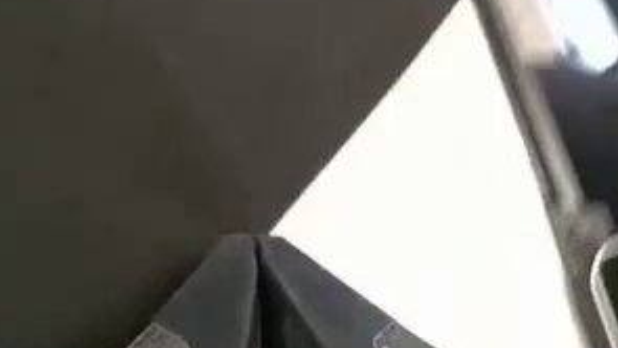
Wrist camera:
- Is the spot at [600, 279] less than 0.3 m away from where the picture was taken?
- Yes
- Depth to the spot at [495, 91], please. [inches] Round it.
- 6 in
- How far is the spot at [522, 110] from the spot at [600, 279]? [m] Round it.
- 0.04 m
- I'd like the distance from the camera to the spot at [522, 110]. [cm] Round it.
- 16 cm
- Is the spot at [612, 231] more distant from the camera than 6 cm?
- Yes
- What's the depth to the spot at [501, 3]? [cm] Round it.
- 17 cm
